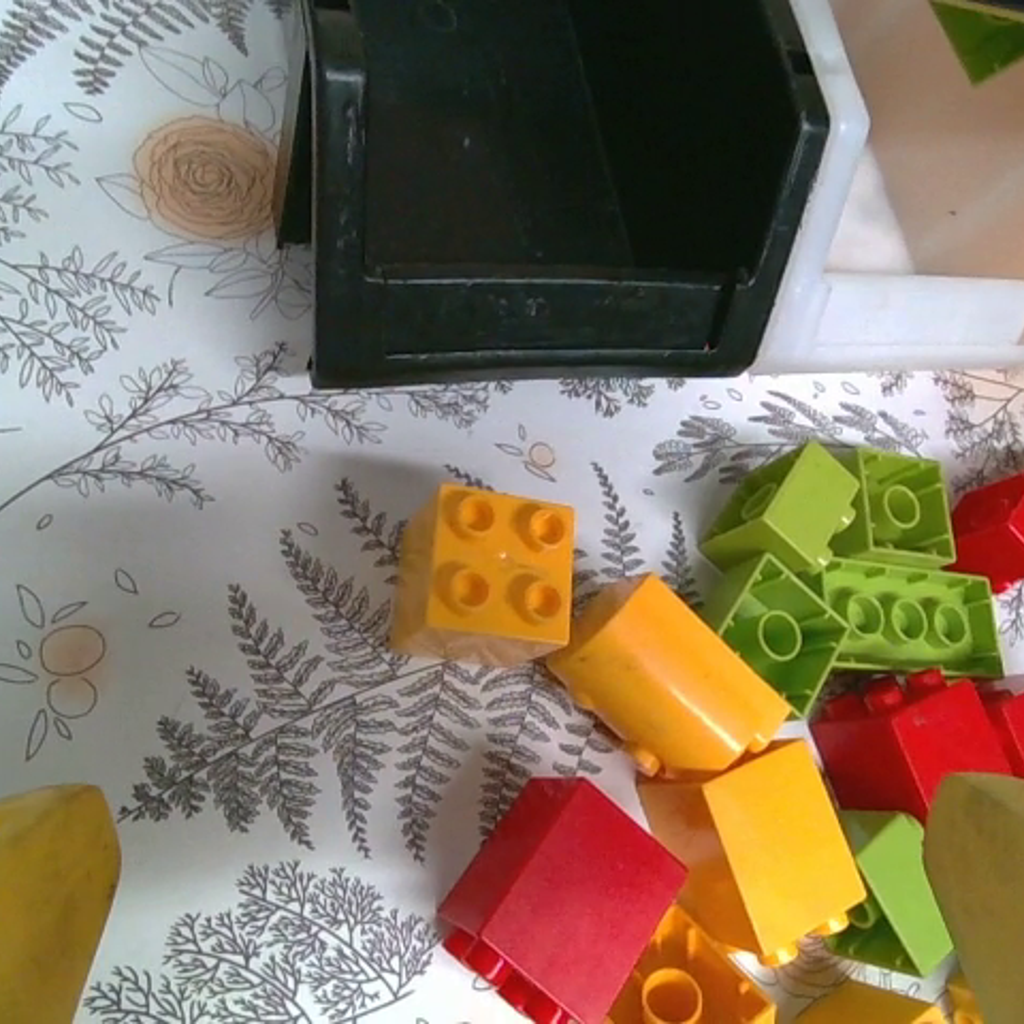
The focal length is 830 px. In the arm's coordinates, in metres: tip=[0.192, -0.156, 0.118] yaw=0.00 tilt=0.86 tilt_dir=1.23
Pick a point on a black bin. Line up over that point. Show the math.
Black bin: at (540, 329)
Going straight down, the gripper lands at: (350, 814)
Gap right in the picture ≈ 0.034 m
Gap up in the picture ≈ 0.111 m
Picture right, in the arm's axes = (cos(yaw), sin(yaw)) = (cos(0.00), sin(0.00)) = (1.000, 0.000)
Picture up, in the arm's axes = (-sin(yaw), cos(yaw)) = (0.000, 1.000)
Move = gap right × picture right + gap up × picture up = 0.034 × (1.000, 0.000) + 0.111 × (0.000, 1.000) = (0.034, 0.111) m
Target = tip + move = (0.192, -0.156) + (0.034, 0.111) = (0.226, -0.045) m
Length of the move = √(0.034² + 0.111²) = 0.116 m
Already lined up (within 0.02 m)? 0.116 ≥ 0.02, so no
